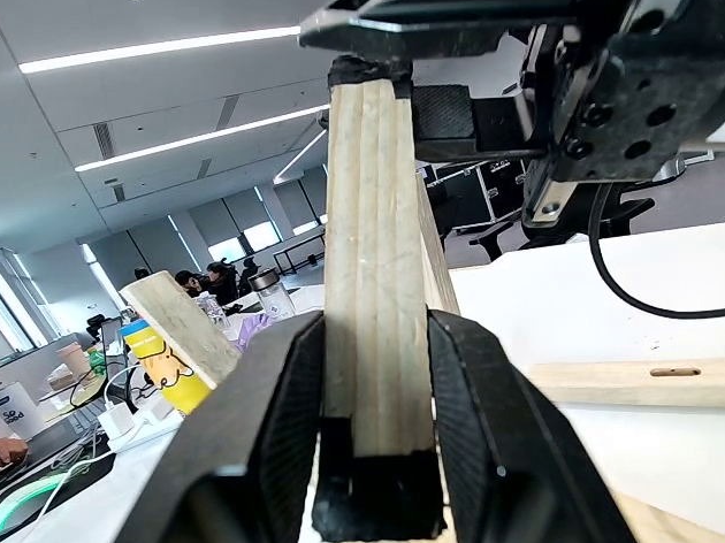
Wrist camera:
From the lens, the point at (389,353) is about 3.4 inches away.
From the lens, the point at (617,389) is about 10.8 inches away.
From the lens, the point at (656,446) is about 9.0 inches away.
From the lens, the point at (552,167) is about 5.3 inches away.
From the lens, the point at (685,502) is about 7.3 inches away.
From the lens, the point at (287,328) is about 3.1 inches away.
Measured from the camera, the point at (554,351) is 14.9 inches away.
